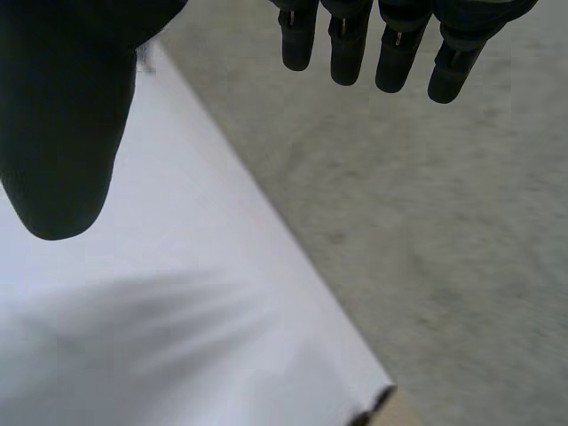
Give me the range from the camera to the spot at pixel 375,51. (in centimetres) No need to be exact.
about 65 cm
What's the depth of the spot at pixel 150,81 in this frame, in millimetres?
about 617 mm
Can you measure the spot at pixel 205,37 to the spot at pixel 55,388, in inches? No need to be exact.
about 31 in
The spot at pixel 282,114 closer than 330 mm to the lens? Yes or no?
no
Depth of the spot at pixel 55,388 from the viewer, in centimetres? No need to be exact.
about 18 cm
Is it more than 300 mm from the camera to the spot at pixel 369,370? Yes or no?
yes
